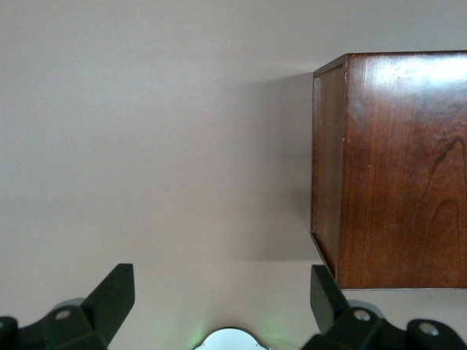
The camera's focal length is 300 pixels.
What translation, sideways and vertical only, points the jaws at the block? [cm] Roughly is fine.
right 23 cm, then up 2 cm
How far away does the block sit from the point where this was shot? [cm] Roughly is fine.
42 cm
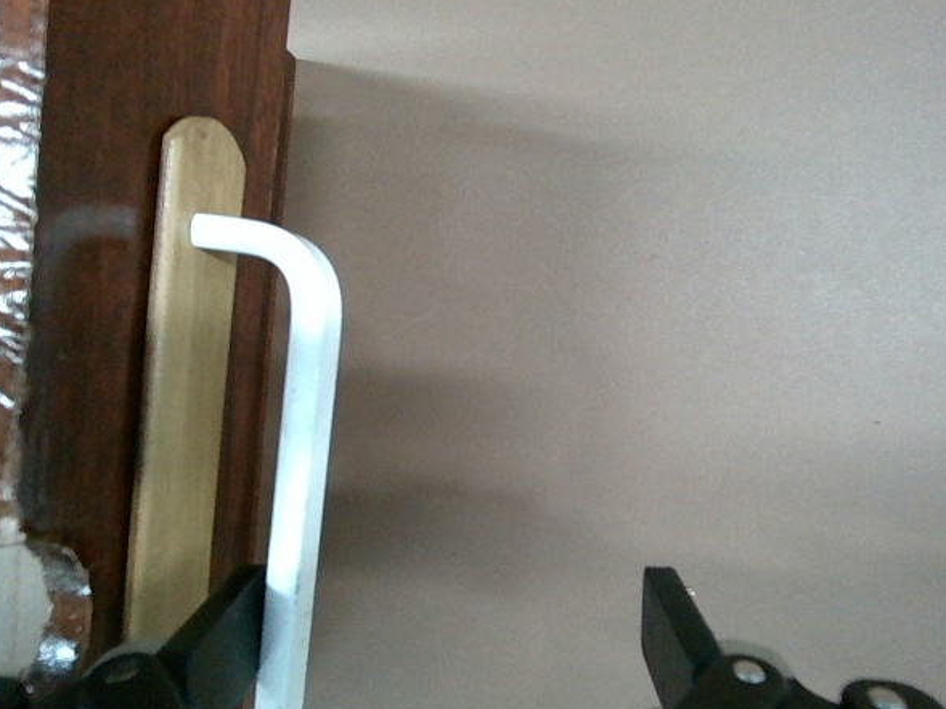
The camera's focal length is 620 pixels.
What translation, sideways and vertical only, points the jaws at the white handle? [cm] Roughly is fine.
left 3 cm, then up 8 cm
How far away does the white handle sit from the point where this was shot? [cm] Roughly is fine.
13 cm
